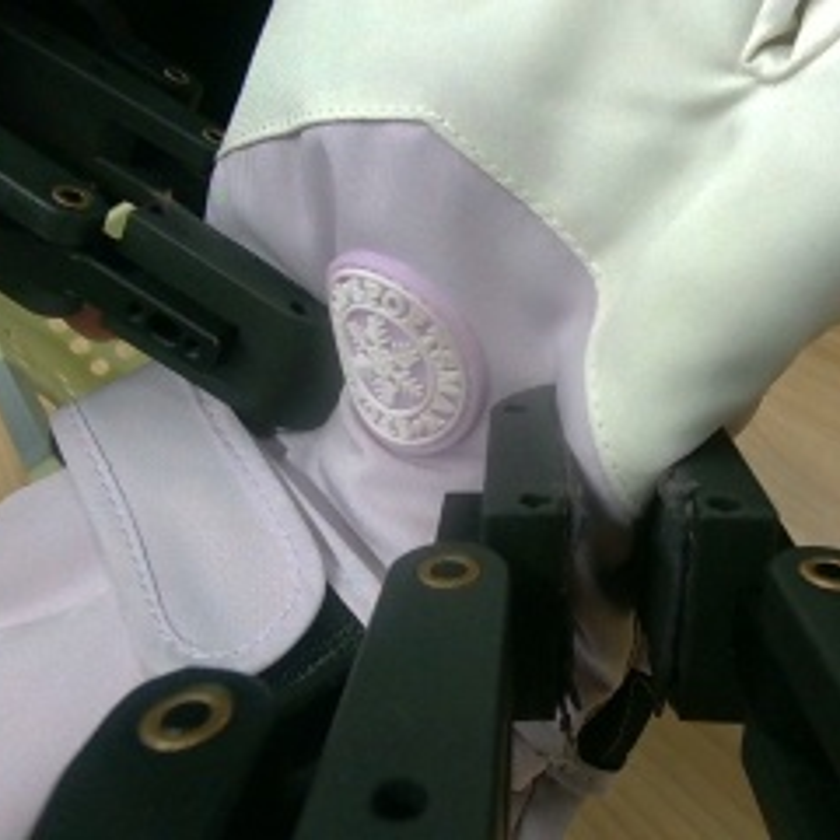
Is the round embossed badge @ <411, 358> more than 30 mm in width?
no
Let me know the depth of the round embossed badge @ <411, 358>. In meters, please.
roughly 0.103 m
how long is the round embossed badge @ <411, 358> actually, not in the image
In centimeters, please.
roughly 2.7 cm
